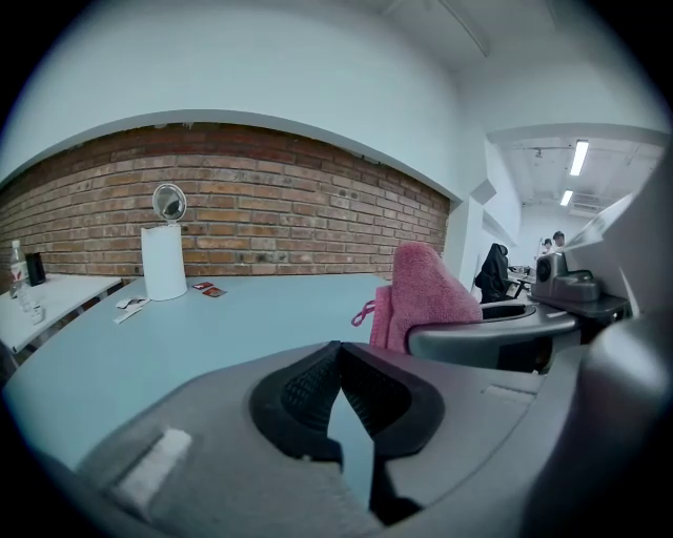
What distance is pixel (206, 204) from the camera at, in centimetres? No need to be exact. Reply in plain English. From where the picture was taken, pixel (206, 204) is about 51 cm away.
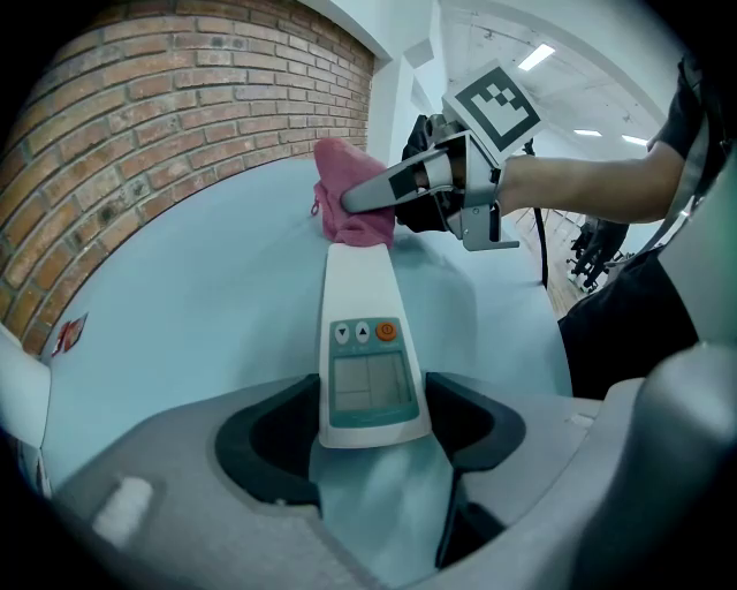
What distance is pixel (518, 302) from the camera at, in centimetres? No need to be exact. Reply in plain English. From where the picture was taken, pixel (518, 302) is about 16 cm away.
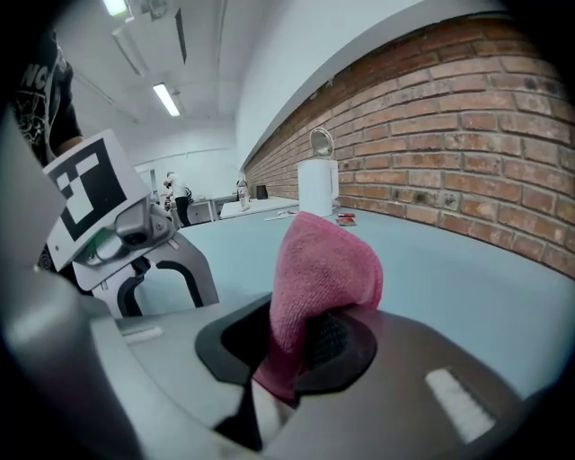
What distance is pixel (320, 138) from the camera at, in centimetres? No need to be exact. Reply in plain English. From where the picture was taken, pixel (320, 138) is about 50 cm away.
